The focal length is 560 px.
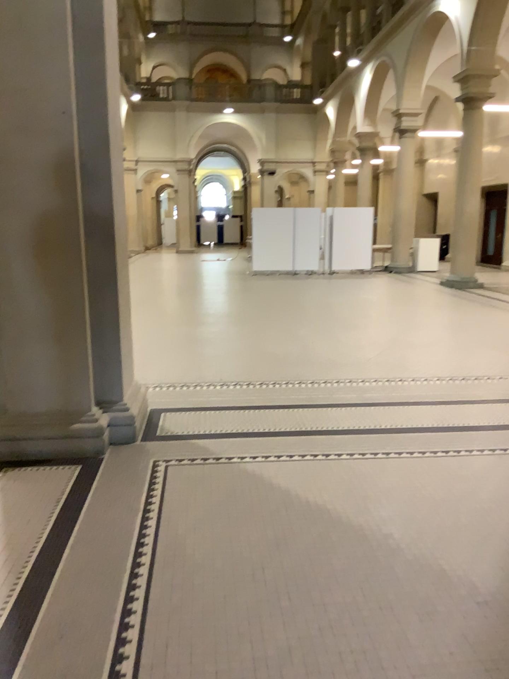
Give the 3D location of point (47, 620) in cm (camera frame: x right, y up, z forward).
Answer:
(-78, -110, 215)

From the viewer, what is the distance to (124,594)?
2.31m

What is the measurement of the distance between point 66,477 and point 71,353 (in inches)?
31.4

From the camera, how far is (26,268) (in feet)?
11.6

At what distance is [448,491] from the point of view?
3.22 metres

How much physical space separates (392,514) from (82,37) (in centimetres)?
334

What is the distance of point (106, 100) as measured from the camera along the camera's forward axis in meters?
3.60

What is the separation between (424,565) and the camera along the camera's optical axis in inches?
98.9

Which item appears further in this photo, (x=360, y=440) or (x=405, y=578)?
(x=360, y=440)

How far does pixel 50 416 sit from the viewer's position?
3.70 metres

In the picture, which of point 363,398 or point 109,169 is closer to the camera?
point 109,169

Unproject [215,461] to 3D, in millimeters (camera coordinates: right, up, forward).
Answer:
(-249, -834, 3625)

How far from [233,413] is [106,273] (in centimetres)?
151

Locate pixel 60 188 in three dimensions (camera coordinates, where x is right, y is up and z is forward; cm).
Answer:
(-119, 88, 346)

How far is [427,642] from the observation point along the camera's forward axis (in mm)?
2049

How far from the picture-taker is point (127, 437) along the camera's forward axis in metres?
3.91

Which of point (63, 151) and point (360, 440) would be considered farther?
point (360, 440)

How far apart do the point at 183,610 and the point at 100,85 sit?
3.07 meters

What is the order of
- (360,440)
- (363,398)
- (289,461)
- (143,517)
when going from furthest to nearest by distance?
1. (363,398)
2. (360,440)
3. (289,461)
4. (143,517)

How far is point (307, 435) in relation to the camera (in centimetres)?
408

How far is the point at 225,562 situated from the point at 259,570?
16 cm

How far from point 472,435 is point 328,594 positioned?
2182 mm

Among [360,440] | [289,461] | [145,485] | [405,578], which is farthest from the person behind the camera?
[360,440]
